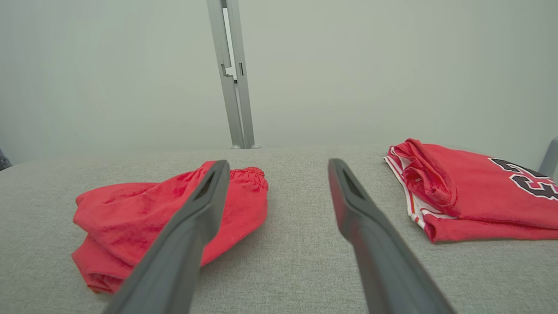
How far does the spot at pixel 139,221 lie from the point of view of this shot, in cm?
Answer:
21.7 cm
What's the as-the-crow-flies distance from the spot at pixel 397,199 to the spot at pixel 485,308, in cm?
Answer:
14.5 cm
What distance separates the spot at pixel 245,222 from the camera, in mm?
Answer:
252 mm
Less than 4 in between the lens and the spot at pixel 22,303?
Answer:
Nope
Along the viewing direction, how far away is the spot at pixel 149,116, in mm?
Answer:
808 mm
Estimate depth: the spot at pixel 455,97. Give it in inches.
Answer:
28.3 in
